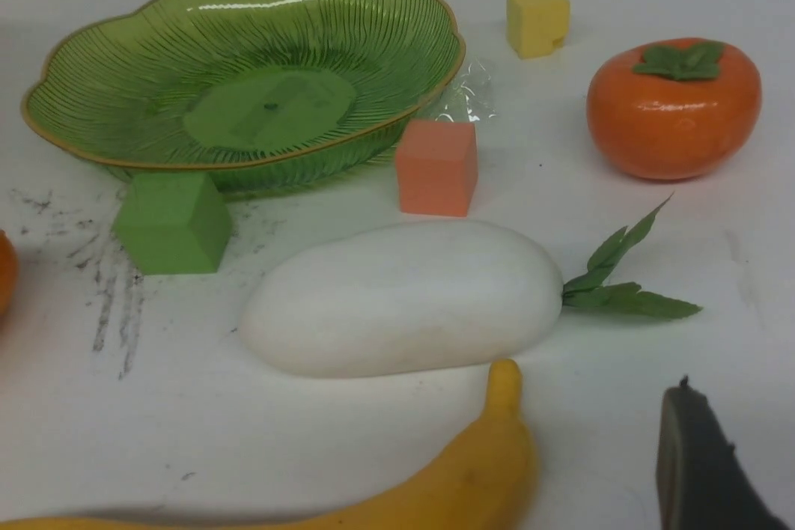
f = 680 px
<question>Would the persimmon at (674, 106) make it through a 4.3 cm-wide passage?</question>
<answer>no</answer>
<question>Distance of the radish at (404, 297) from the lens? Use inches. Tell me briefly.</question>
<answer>Measured from the camera, the radish at (404, 297) is 10.2 in away.</answer>
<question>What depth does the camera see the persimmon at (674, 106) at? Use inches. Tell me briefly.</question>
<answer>Measured from the camera, the persimmon at (674, 106) is 12.8 in away.</answer>
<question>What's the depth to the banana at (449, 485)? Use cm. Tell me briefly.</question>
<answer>In camera coordinates, the banana at (449, 485) has a depth of 21.8 cm.</answer>
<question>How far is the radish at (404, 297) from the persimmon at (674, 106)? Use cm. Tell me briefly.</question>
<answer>The estimated distance from the persimmon at (674, 106) to the radish at (404, 297) is 16.4 cm.</answer>
